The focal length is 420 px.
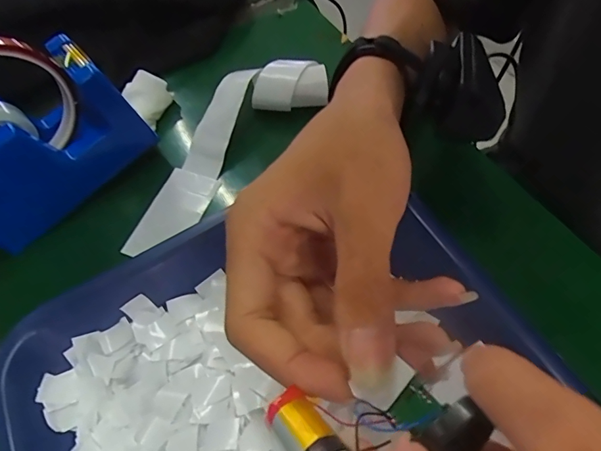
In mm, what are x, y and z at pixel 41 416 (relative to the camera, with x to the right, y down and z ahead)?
(-134, 99, 219)

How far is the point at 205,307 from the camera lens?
9.98 inches

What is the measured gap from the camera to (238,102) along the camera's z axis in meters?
0.32

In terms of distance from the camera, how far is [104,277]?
244 millimetres

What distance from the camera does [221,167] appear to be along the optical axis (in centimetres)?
31.7

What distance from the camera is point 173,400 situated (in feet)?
0.74

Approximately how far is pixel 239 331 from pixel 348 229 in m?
0.05

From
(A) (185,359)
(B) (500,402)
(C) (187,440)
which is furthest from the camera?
(A) (185,359)

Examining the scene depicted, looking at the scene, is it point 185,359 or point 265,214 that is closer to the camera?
point 265,214

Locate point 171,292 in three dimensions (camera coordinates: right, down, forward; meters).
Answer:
(-0.078, 0.041, 0.257)

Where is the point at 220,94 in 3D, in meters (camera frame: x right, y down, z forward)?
(-0.062, -0.101, 0.328)

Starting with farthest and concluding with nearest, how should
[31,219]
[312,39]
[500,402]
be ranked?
1. [312,39]
2. [31,219]
3. [500,402]

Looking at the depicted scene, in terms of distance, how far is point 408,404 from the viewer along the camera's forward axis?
129 mm

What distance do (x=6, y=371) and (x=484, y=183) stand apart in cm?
28.3

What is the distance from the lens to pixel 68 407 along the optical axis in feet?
0.75

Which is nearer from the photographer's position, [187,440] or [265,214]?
[265,214]

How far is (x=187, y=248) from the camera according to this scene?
0.830 ft

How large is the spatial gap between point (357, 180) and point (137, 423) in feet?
0.57

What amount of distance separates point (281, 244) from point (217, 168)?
0.17 m

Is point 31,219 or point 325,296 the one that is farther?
point 31,219

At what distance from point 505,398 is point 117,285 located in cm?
21.6

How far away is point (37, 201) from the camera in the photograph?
279mm

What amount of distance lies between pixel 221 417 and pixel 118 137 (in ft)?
0.64
